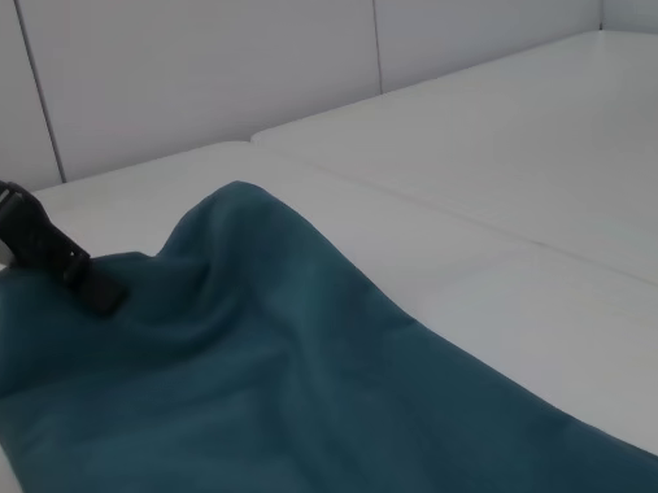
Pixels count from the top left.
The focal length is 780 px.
How far back from the lens is the shirt at 264,393, in centimeters? Tell me briefly.
Answer: 39.5 cm or so.
How far is the spot at 210,187 from the shirt at 264,393, in centimeters? Answer in a sentence.
Answer: It's about 34.4 cm.
quick q: the spot at 8,51 under 40 cm from the cam? Return a boolean.
Answer: False
Checking: how far is the spot at 321,70 from the spot at 95,148, in centimeters? Tell me briefly.
Answer: Straight line: 26.7 cm.
